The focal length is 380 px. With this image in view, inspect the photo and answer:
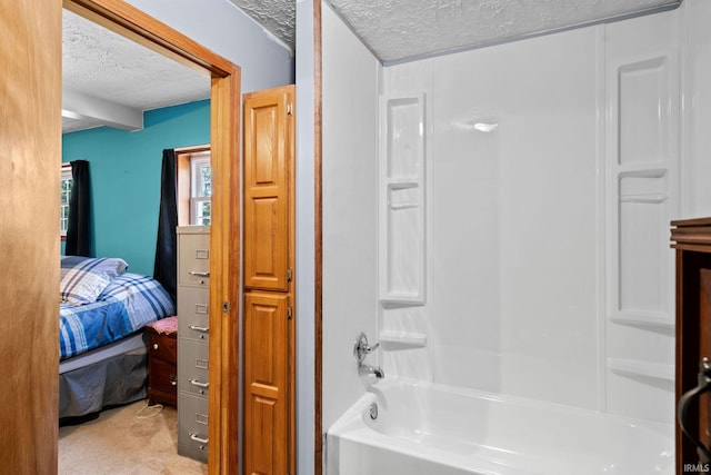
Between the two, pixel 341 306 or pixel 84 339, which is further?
pixel 84 339

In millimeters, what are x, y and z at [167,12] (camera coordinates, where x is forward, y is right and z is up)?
(1424, -712, 849)

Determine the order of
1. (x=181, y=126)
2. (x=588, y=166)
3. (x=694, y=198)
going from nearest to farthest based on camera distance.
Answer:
(x=694, y=198), (x=588, y=166), (x=181, y=126)

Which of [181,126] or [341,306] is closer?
[341,306]

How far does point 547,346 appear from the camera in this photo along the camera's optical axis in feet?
6.51

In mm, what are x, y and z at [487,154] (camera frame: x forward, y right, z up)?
(2092, 732, 463)

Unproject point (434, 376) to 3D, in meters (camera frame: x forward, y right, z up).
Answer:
(2.21, 0.47, -0.82)

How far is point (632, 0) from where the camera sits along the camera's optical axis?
5.55 ft

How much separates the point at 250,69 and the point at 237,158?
0.49 m

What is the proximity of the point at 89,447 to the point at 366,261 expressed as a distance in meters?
2.14

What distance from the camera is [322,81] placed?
1688mm

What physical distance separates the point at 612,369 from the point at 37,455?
7.16 feet

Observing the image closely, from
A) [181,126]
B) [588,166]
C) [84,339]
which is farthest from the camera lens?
[181,126]

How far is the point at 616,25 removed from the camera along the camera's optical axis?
5.99 feet

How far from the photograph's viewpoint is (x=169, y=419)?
275 cm

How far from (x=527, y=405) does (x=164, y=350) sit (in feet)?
8.21

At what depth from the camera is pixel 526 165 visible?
2.01 meters

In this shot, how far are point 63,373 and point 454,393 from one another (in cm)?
264

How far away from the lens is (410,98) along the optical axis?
7.31 feet

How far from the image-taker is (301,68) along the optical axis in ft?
5.45

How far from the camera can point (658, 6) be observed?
1.74 m

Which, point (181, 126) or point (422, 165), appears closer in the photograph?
point (422, 165)

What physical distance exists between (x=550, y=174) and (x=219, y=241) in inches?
66.7
